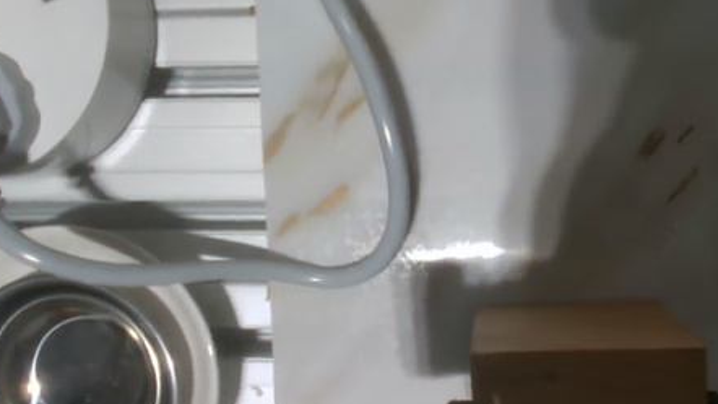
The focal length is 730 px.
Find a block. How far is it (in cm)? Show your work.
Pixel: (590, 370)
Edges: (473, 387), (705, 381)
Size in pixels = √((705 - 473)² + (387 - 381)²) = 232 px
True size ≈ 5.0 cm
Depth = focal length × true size / size in pixels = 730 × 5.0 / 232 = 15.7 cm
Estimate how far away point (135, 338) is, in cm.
24.7
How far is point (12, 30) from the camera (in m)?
0.220
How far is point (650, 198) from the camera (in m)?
0.240
